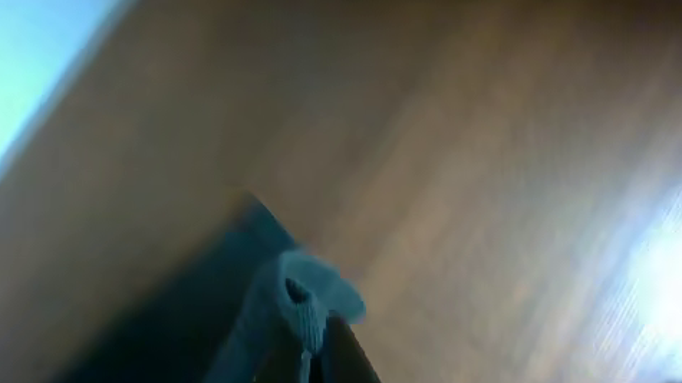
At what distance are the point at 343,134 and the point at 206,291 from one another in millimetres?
229

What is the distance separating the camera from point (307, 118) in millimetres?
530

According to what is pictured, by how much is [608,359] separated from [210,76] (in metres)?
0.51

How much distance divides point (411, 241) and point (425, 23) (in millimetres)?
249

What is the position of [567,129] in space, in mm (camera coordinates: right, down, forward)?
(220, -61, 463)

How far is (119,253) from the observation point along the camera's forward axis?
542 mm

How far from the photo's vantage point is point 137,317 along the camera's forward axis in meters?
0.52

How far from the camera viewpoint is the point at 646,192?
433 mm

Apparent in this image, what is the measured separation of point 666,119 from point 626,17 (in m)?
0.12

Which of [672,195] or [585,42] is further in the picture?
[585,42]

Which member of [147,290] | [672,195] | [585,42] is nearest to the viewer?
[672,195]

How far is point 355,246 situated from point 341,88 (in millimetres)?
181

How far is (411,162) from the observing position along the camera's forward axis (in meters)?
0.49

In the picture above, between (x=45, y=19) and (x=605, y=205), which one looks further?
(x=45, y=19)

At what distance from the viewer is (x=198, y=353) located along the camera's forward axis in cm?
48.9

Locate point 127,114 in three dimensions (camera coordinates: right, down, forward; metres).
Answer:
(-0.282, -0.102, 0.592)

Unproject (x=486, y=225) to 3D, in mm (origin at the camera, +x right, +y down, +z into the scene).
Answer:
(138, 32, 457)

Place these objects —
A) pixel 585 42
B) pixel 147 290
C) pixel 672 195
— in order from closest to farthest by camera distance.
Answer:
pixel 672 195 < pixel 585 42 < pixel 147 290

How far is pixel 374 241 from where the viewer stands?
47.7 centimetres

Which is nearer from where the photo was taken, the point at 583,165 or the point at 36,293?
the point at 583,165

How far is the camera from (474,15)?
0.52m

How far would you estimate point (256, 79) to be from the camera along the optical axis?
560 mm

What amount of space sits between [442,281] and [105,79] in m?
0.51
